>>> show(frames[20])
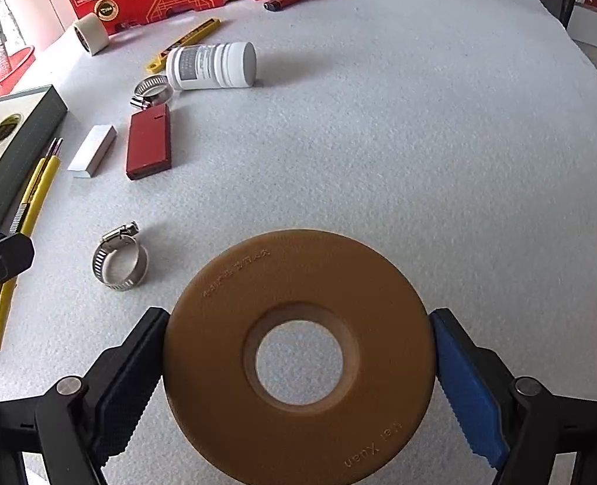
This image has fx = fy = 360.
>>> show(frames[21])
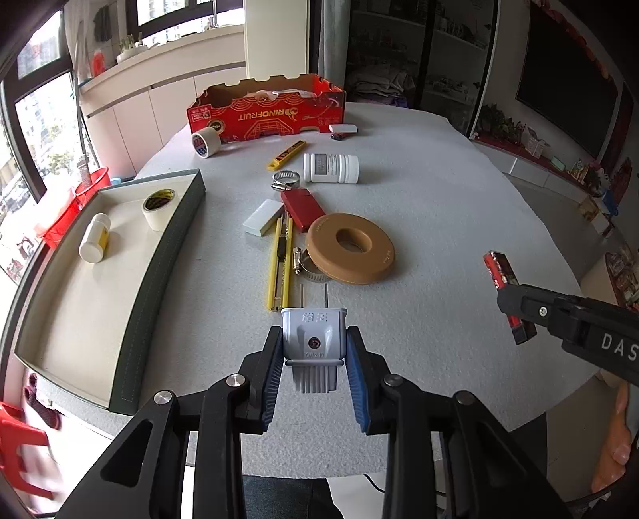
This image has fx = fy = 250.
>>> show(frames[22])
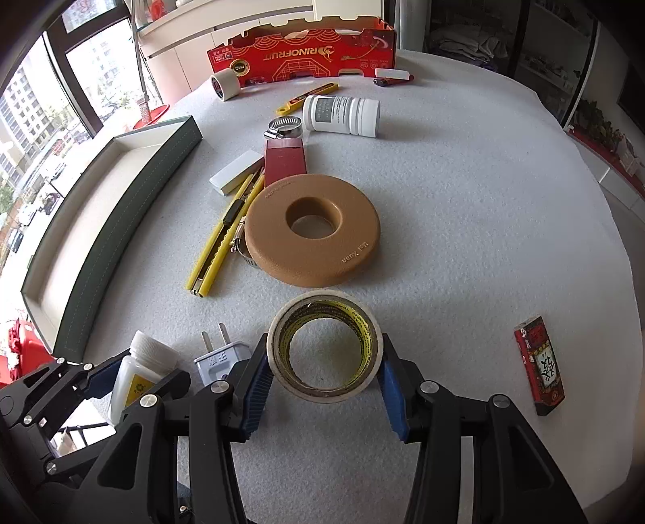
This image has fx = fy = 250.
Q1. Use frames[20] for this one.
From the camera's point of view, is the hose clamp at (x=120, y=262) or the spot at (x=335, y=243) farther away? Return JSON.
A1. {"answer": "hose clamp at (x=120, y=262)"}

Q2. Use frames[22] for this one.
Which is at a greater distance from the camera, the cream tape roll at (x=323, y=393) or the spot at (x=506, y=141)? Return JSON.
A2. {"answer": "spot at (x=506, y=141)"}

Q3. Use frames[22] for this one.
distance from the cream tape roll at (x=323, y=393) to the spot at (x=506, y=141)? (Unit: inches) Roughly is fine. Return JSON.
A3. {"answer_in": 13}

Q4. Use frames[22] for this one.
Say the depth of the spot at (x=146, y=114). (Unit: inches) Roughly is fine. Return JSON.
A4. {"answer_in": 38}

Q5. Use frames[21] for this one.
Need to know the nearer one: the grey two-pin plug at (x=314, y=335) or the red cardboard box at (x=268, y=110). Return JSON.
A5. {"answer": "grey two-pin plug"}

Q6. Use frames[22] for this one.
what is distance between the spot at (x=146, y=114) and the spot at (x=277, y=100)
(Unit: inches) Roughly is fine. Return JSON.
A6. {"answer_in": 56}

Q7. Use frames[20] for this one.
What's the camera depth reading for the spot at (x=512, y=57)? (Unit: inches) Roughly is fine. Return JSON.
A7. {"answer_in": 11}

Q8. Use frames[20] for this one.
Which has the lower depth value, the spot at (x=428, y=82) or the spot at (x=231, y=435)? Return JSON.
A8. {"answer": "spot at (x=231, y=435)"}

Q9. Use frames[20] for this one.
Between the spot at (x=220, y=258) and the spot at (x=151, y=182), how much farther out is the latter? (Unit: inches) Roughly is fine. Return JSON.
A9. {"answer_in": 5}

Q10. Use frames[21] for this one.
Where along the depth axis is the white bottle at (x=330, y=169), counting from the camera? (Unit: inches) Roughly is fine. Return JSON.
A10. {"answer_in": 11}

